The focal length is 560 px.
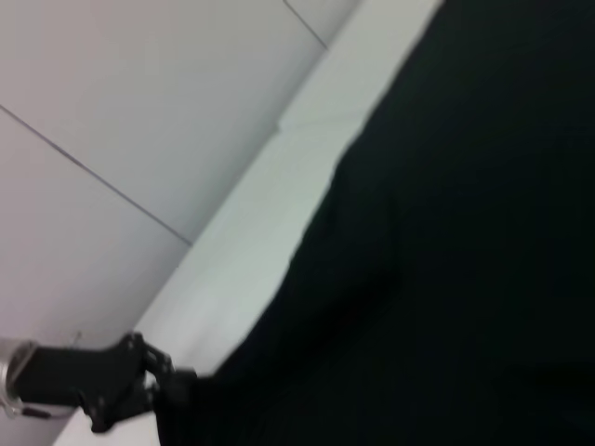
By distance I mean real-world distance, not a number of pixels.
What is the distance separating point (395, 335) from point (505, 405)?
9.6cm

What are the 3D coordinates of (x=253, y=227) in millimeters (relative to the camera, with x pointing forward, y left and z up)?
(654, 57, -2)

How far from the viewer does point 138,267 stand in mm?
826

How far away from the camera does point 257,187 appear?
2.355 feet

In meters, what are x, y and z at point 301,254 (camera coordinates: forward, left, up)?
(0.527, 0.001, -0.027)

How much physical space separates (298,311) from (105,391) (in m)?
0.17

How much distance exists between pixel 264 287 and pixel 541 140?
0.28 meters

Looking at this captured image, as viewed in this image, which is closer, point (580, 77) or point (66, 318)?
point (580, 77)

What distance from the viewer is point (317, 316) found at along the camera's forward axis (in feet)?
1.46

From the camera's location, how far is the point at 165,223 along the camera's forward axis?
838 mm

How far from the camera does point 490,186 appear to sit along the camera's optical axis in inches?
15.88

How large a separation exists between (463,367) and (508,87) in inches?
9.69

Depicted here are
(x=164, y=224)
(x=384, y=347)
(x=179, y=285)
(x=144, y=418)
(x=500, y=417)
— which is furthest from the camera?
(x=164, y=224)

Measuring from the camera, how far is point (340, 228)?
1.657ft

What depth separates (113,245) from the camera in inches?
31.58

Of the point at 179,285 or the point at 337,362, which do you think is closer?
the point at 337,362

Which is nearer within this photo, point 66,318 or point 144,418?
point 144,418

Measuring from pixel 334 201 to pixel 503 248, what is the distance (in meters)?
0.21

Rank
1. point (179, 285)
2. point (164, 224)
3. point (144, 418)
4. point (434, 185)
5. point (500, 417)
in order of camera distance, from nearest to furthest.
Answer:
point (500, 417)
point (434, 185)
point (144, 418)
point (179, 285)
point (164, 224)

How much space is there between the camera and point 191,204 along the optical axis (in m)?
0.85

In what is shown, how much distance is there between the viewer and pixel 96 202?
78.0 centimetres

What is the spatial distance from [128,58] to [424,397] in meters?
0.63

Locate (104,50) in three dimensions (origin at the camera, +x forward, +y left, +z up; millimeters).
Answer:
(756, 263, 233)
